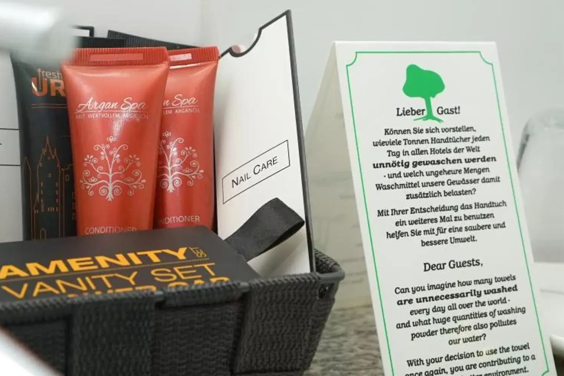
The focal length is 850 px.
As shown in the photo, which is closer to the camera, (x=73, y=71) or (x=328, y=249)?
(x=73, y=71)

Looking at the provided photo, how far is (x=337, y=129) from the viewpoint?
0.50 m

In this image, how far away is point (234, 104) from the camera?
1.52 feet

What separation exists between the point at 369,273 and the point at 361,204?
35 mm

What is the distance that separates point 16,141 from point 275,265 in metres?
0.17

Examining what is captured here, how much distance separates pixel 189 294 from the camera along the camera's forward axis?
345 mm

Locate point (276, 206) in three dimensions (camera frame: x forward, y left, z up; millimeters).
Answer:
(408, 3, -9)

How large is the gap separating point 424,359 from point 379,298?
0.04m

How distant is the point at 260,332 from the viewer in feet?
1.22

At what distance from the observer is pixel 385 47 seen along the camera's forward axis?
0.47 metres

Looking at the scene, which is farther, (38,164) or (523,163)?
(523,163)

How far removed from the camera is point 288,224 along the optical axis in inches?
15.8

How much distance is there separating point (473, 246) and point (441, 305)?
0.13ft

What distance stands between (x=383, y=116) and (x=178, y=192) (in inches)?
4.5

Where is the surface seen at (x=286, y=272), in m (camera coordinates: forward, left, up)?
(0.41, 0.00, -0.04)

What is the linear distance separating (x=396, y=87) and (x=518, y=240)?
11cm

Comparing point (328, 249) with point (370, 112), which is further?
point (328, 249)

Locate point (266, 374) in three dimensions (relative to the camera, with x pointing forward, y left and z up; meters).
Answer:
(0.38, 0.01, -0.08)

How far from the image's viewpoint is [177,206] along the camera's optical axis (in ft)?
1.45

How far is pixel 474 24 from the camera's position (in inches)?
23.0

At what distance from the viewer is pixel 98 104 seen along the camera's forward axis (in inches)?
16.6
